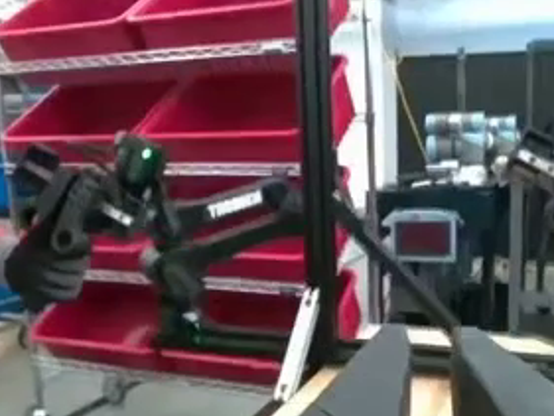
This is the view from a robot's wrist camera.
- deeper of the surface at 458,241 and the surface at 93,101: the surface at 458,241
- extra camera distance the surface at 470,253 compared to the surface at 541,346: 2.16 m
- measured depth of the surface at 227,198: 1.03 m
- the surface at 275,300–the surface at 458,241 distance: 1.29 m
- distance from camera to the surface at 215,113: 2.11 m
